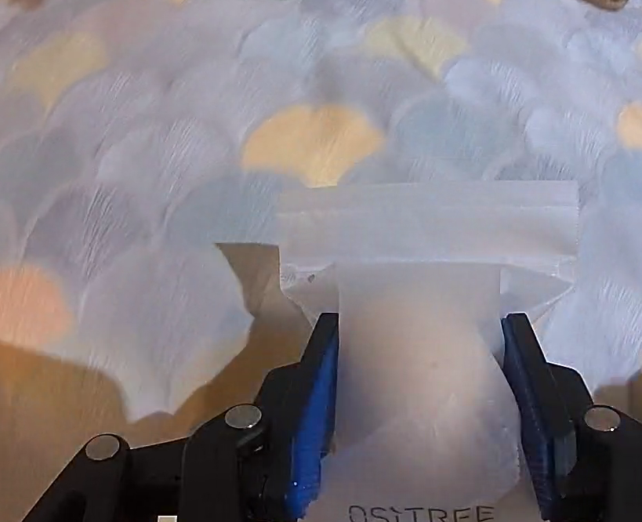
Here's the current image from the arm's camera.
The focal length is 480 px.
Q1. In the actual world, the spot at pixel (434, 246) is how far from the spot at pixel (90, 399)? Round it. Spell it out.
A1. twelve centimetres

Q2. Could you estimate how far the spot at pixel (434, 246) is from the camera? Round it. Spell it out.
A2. thirteen centimetres

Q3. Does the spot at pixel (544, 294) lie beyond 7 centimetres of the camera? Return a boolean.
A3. true

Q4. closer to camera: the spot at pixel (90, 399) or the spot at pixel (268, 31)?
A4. the spot at pixel (90, 399)

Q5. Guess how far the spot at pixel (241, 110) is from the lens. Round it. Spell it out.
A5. twenty centimetres

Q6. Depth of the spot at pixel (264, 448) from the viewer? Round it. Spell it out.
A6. eight centimetres

